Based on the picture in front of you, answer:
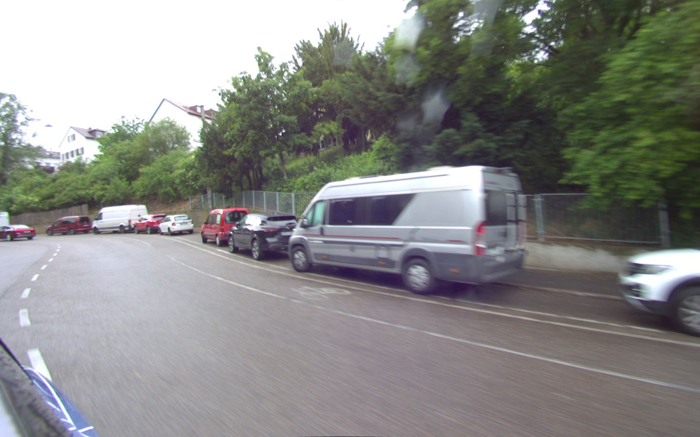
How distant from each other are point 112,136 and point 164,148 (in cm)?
2302

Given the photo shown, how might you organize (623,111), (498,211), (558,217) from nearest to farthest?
(498,211), (623,111), (558,217)

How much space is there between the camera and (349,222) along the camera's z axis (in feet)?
29.0

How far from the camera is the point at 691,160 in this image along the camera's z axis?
6992 millimetres

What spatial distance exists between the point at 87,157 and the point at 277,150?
6283 centimetres

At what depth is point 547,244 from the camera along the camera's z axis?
9292mm

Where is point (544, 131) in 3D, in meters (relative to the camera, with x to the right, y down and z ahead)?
(5.81, -2.43, 10.56)

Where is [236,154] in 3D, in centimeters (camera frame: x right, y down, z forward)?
(-650, -368, 2182)

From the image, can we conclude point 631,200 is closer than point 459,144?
Yes

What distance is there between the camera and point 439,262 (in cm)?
698

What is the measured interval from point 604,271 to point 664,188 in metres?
2.49

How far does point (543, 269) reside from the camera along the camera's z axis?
9261mm

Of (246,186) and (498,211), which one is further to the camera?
(246,186)

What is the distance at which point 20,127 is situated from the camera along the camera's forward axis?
74.5 metres

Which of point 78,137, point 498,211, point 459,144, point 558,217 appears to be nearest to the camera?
point 498,211

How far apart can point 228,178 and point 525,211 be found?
25.3 meters

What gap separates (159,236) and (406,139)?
953 inches

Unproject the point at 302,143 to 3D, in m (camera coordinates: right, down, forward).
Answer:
(-2.57, -4.33, 21.93)

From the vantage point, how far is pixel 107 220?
35.2 m

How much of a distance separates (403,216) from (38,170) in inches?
3490

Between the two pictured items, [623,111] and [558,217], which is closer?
[623,111]

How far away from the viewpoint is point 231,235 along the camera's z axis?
50.1ft

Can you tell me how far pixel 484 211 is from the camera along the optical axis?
6.41 m
